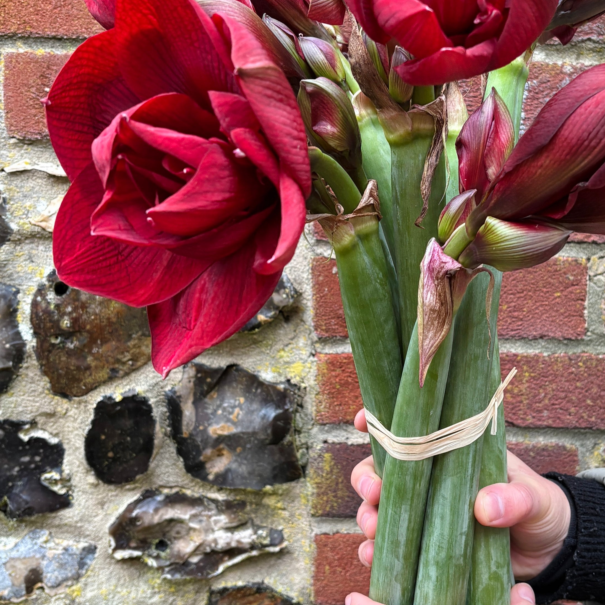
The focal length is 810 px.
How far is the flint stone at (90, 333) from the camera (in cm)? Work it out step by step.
Edge pixels: (54, 270), (55, 393)
Physical size ≈ 12.8 cm
Size in pixels = sqrt((55 - 54)^2 + (393 - 270)^2) = 123 px
Depth = focal length * physical size / size in pixels = 810 * 12.8 / 123 = 84.3 cm
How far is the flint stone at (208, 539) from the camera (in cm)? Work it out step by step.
Edge pixels: (108, 533), (285, 541)
Physical size ≈ 19.0 cm
Size in pixels = sqrt((285 - 108)^2 + (541 - 533)^2) = 177 px
Depth = focal length * physical size / size in pixels = 810 * 19.0 / 177 = 86.9 cm
